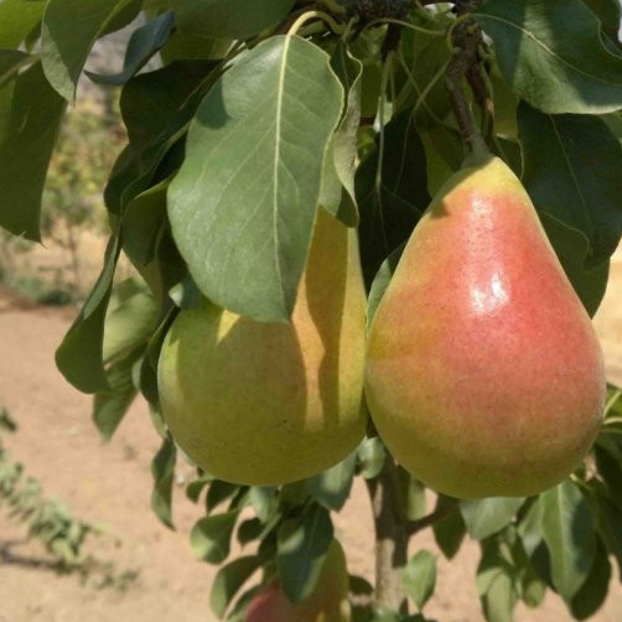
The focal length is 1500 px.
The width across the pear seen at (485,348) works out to 2.6 in.
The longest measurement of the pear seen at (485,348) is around 3.7 in.
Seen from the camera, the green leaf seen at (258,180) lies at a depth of 17.0 in.
